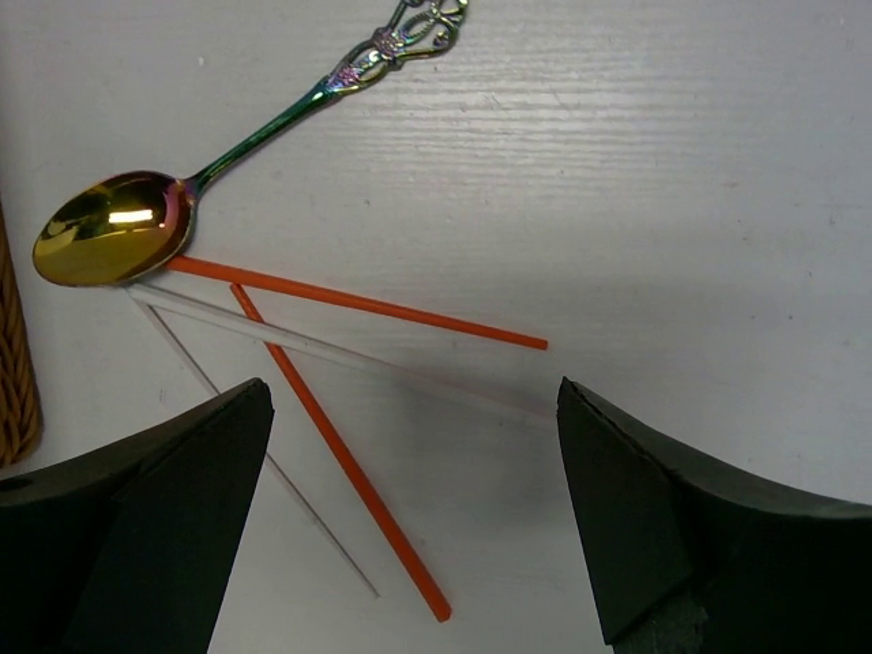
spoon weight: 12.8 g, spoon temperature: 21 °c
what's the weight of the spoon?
the spoon weighs 12.8 g.

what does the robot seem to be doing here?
it looks like it's getting ready to pick up one of the thin sticks or the spoon from the table.

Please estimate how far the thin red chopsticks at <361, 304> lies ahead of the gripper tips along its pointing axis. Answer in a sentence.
Along the tool axis, the thin red chopsticks at <361, 304> sits beyond the tool tip by 0.075 m.

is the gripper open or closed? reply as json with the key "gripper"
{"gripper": "open"}

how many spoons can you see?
just one

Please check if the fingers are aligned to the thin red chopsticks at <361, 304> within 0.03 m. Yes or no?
no

